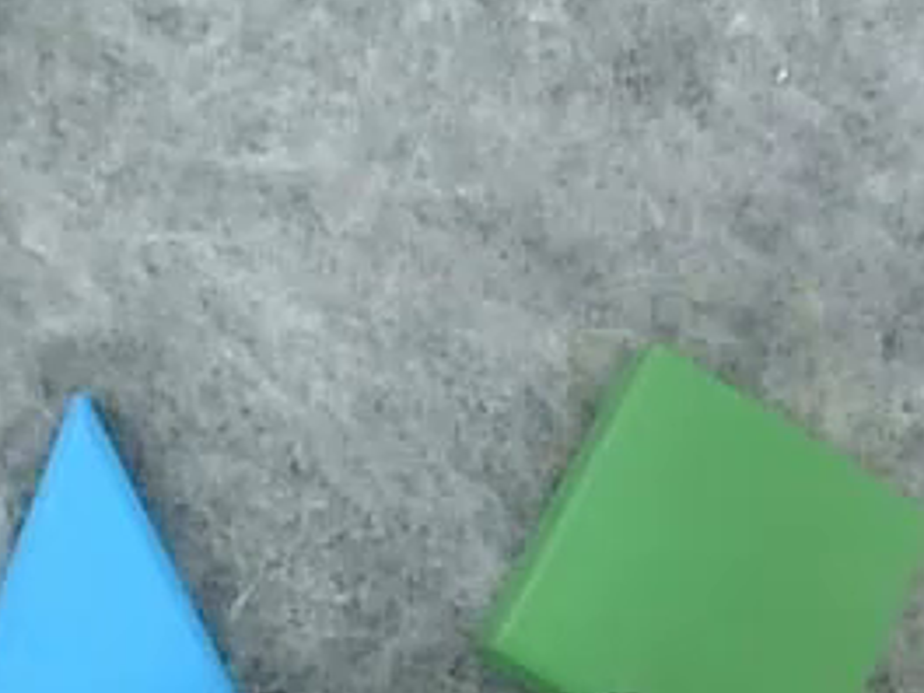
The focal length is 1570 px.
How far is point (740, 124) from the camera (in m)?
0.17
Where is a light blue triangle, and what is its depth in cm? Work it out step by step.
Location: (96, 642)
Opposite edges: (0, 571), (217, 651)
Apparent span = sqrt((217 - 0)^2 + (651 - 571)^2) = 231 px
True span: about 2.0 cm
Distance from the camera = focal length * true span / apparent span = 1570 * 2.0 / 231 = 13.6 cm
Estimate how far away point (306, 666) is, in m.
0.15
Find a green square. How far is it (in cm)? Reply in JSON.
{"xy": [719, 575], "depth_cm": 15.3}
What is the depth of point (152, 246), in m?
0.15
